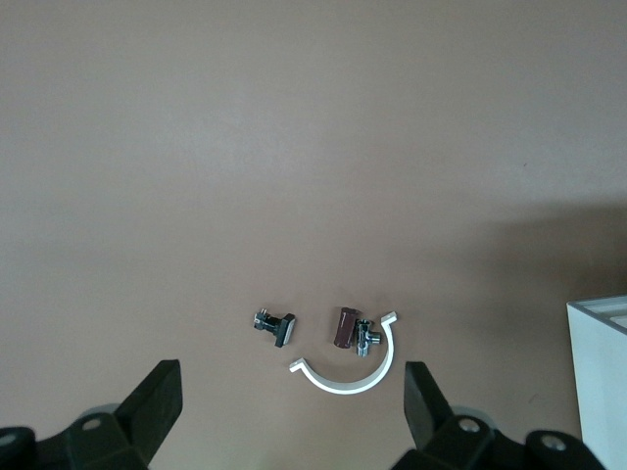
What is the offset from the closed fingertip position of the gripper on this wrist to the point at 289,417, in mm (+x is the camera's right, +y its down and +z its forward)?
(-38, 253, 503)

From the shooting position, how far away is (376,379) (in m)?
0.63

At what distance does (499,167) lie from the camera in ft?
1.91

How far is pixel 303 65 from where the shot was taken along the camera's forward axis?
59.1 cm

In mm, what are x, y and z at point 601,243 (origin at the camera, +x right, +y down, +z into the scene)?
(441, 6, 583)

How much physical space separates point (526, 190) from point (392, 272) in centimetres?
24.3

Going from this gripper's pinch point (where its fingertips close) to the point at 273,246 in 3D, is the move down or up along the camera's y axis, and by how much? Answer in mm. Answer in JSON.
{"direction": "up", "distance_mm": 50}

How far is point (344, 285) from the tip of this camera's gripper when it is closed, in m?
0.47

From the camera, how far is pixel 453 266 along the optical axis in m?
0.61

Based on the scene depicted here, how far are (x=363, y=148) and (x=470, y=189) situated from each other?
17.9 cm

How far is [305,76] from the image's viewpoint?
1.945ft

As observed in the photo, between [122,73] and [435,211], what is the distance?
0.56m

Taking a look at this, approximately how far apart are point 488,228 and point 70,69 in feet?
2.40

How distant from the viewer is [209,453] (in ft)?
2.27

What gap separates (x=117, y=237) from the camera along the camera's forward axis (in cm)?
65.7

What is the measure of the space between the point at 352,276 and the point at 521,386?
334 mm

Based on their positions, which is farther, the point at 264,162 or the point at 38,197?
the point at 38,197

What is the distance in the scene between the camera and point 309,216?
62.2cm

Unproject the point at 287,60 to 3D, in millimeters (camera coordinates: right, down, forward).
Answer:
(-45, -281, 592)

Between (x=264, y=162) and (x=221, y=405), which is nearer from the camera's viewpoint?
(x=264, y=162)

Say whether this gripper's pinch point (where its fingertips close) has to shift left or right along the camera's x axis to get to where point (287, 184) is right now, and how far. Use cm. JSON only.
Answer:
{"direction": "left", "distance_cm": 3.7}

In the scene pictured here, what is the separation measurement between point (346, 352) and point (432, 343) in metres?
0.14

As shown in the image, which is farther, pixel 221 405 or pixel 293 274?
pixel 221 405

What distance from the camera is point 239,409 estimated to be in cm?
67.5

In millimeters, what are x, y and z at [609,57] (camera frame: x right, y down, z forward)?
(427, -265, 549)
